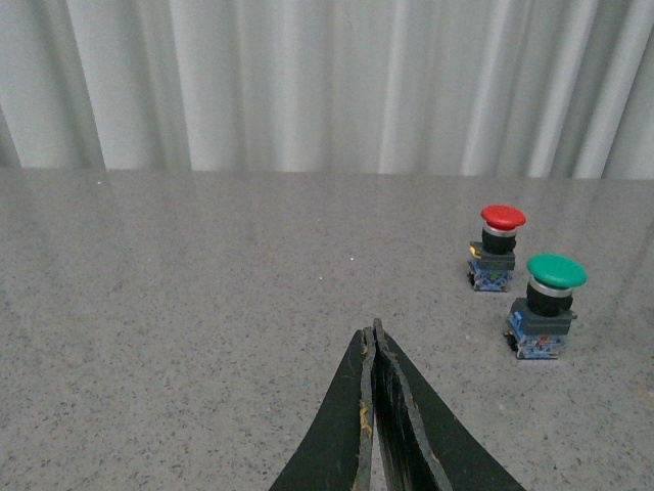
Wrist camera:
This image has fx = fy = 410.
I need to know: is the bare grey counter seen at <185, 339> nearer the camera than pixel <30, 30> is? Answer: yes
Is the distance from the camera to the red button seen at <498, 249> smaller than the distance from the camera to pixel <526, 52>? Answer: yes
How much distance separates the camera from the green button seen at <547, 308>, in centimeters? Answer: about 28.7 centimeters
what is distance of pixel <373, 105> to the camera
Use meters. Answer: about 0.645 meters
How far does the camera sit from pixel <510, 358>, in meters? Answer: about 0.308 meters
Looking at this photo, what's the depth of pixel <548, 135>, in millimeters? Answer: about 653 millimeters
